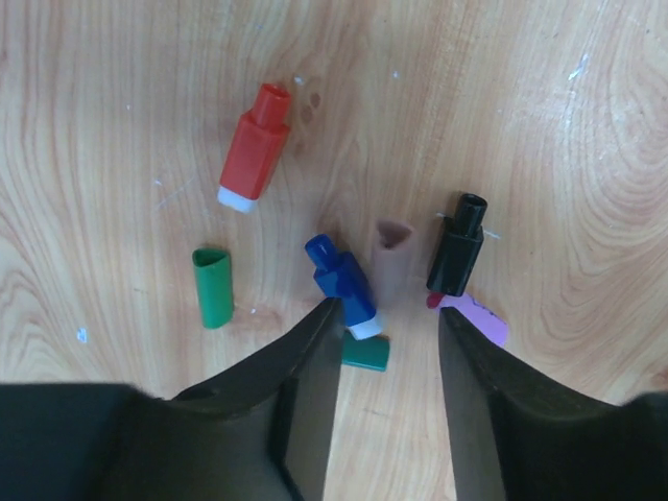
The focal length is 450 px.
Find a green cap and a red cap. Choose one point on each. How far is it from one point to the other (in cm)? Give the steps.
Green cap: at (213, 286), depth ≈ 16.3 cm
Red cap: at (255, 146), depth ≈ 13.1 cm
Offset in the image plane ≈ 5.0 cm
Depth offset = 16.3 - 13.1 = 3.2 cm
Distance = sqrt(offset in the image plane^2 + depth offset^2) = sqrt(5.0^2 + 3.2^2) = 5.9 cm
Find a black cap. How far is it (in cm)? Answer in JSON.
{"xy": [456, 244], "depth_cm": 14.1}
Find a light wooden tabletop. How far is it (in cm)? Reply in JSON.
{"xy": [650, 146], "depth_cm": 13.0}
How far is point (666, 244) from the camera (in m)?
0.146
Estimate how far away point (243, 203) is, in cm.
14.1
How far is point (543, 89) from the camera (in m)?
0.125
